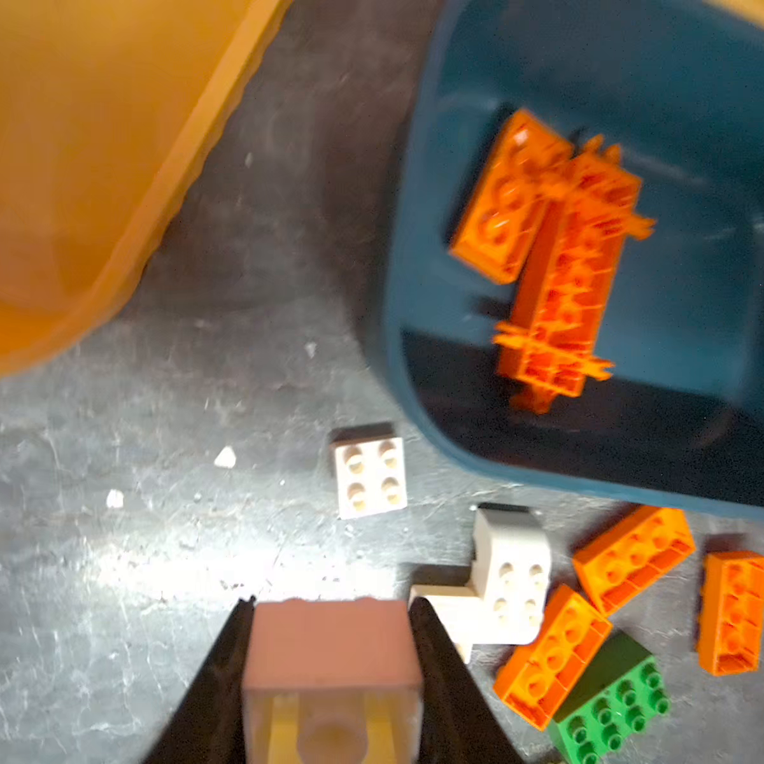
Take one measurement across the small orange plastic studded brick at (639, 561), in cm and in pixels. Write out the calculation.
True span ≈ 3.7 cm
Edge pixels: (614, 526), (654, 581)
Span in pixels = √((654 − 614)² + (581 − 526)²) = 68 px
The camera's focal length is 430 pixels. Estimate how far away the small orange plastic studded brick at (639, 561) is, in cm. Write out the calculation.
Distance = focal length × true span / span in pixels = 430 × 3.7 / 68 = 23.4 cm
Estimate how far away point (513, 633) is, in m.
0.208
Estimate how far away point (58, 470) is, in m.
0.177
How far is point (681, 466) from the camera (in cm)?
21.6
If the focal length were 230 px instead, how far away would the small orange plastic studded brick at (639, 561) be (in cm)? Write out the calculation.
Distance = focal length × true span / span in pixels = 230 × 3.7 / 68 = 12.5 cm
